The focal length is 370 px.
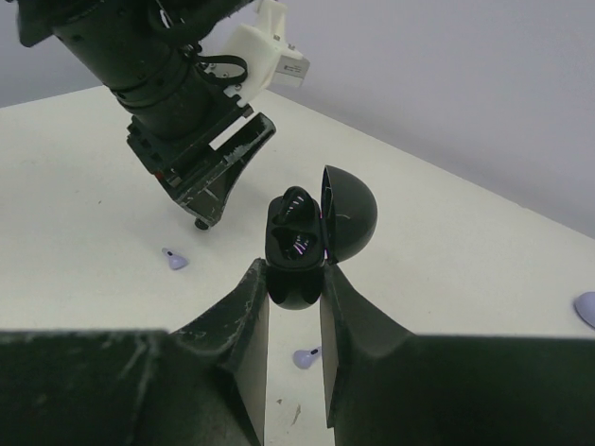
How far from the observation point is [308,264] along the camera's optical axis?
0.12 metres

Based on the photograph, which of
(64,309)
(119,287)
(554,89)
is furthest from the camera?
(554,89)

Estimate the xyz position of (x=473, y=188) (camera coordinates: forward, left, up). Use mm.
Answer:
(568, -274, 54)

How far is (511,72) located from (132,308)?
0.56 m

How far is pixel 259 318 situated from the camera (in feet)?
0.33

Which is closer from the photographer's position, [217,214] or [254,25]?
[254,25]

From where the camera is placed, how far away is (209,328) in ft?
0.27

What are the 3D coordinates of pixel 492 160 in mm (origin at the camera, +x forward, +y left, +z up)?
(569, -304, 98)

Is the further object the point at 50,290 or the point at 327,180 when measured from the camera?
the point at 50,290

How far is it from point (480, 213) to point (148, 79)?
0.46 metres

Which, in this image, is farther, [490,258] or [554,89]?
[554,89]

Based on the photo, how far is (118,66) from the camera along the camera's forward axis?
218 mm

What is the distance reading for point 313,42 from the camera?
0.66m

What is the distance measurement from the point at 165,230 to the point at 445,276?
0.32m

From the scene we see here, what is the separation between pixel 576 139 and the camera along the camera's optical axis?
0.49 metres

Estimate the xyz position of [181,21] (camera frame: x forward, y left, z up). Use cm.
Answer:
(21.4, 6.8, 11.8)

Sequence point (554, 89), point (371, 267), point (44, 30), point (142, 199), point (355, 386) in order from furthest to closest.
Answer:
point (554, 89)
point (142, 199)
point (371, 267)
point (44, 30)
point (355, 386)

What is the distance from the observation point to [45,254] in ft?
1.17

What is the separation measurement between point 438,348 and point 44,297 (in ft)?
1.23

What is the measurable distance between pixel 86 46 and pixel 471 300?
15.79 inches

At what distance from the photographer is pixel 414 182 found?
556mm

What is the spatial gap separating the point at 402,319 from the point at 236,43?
0.951 feet

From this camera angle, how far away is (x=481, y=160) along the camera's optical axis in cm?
57.9
